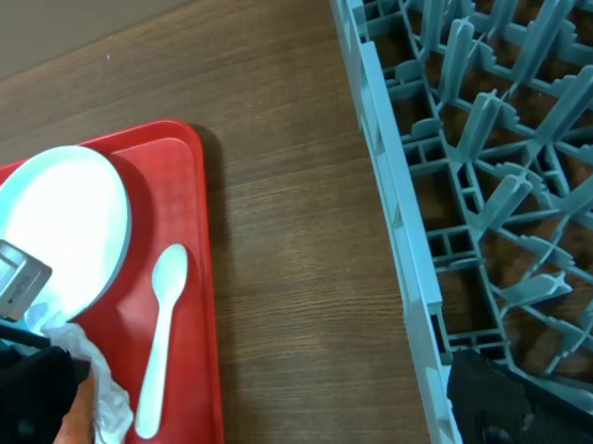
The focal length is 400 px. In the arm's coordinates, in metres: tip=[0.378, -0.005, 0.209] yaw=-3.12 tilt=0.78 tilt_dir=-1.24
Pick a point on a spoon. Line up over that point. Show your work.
Spoon: pixel (171, 267)
Where the gripper would land: (342, 353)
Error right in the image ≈ -0.142 m
Error up in the image ≈ 0.070 m
Image right, in the arm's axes = (cos(yaw), sin(yaw)) = (cos(-3.12), sin(-3.12)) = (-1.000, -0.022)
Image up, in the arm's axes = (-sin(yaw), cos(yaw)) = (0.022, -1.000)
Move = error right × image right + error up × image up = -0.142 × (-1.000, -0.022) + 0.070 × (0.022, -1.000) = (0.144, -0.067) m
New position = tip + move = (0.378, -0.005) + (0.144, -0.067) = (0.522, -0.072) m
Distance to move = √(0.144² + (-0.067)²) = 0.159 m
Lined up already (within 0.02 m)? 0.159 ≥ 0.02, so no
